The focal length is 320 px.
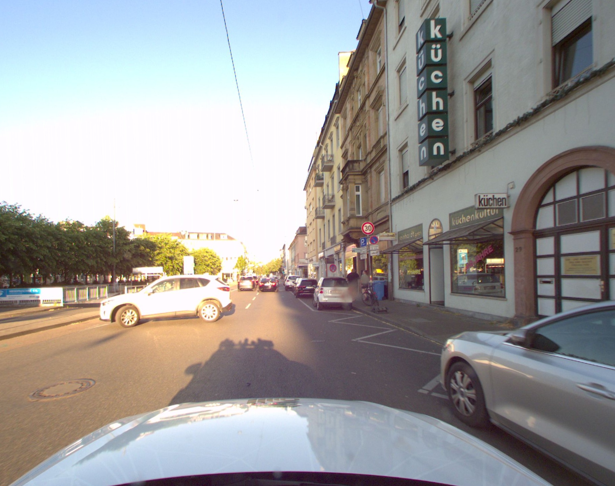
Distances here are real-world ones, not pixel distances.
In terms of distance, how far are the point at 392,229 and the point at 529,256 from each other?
867 cm

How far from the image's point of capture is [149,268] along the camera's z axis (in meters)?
40.1

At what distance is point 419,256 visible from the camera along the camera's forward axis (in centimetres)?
1477

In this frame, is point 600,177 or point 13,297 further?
point 13,297

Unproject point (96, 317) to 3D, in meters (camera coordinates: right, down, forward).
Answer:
(-9.44, 3.25, 13.09)

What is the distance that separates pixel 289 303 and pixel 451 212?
10.2m

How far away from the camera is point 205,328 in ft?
31.2

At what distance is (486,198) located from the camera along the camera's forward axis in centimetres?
946

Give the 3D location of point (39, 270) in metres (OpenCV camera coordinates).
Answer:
(-23.11, 2.23, 24.96)

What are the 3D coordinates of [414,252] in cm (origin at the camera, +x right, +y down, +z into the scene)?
(519, 54, 1683)

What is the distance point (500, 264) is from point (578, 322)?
794 cm

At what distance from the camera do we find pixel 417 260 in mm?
16863

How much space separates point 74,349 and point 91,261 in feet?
96.9

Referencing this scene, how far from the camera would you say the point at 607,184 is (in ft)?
23.8

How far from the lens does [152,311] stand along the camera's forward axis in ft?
32.8

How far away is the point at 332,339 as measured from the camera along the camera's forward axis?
313 inches

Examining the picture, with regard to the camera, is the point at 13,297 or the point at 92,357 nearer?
the point at 92,357

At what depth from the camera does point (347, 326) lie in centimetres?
1011

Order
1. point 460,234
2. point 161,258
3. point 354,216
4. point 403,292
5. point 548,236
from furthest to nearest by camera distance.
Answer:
point 161,258, point 354,216, point 403,292, point 460,234, point 548,236

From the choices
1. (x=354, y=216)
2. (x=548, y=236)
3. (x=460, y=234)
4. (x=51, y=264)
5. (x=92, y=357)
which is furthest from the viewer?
(x=51, y=264)

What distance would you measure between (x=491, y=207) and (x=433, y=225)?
4.44 m

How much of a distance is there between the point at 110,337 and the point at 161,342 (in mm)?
2182

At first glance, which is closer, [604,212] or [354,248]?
[604,212]
